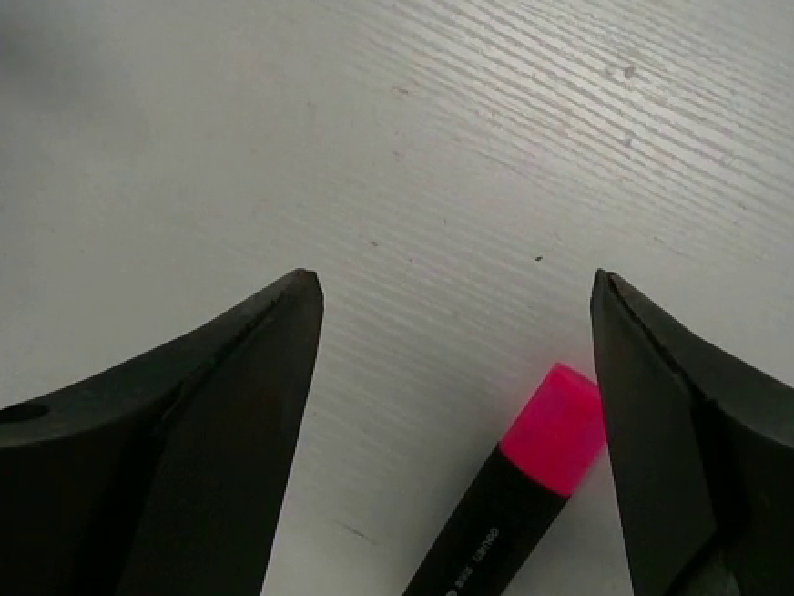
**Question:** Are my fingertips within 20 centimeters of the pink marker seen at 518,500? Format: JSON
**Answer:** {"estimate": true}

